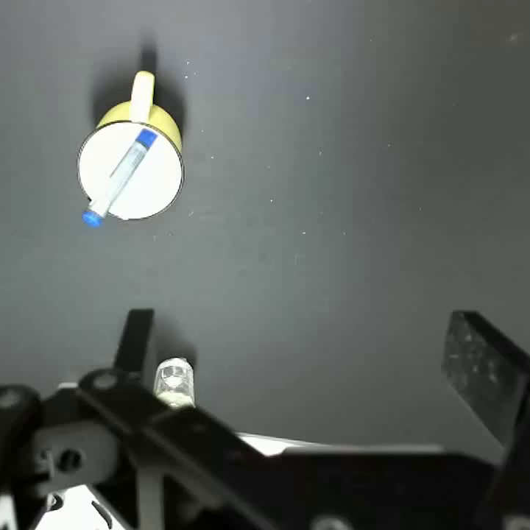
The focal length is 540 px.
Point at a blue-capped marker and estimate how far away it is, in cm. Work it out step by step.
Pixel: (99, 205)
Endpoints: (88, 225), (150, 130)
Size in the image = sqrt((150 - 88)^2 + (225 - 130)^2) = 113 px
Real size: about 10.3 cm
Distance = focal length * real size / size in the image = 540 * 10.3 / 113 = 49.2 cm
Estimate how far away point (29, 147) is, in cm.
56.0
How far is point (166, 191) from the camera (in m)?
0.492
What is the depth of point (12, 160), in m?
0.568
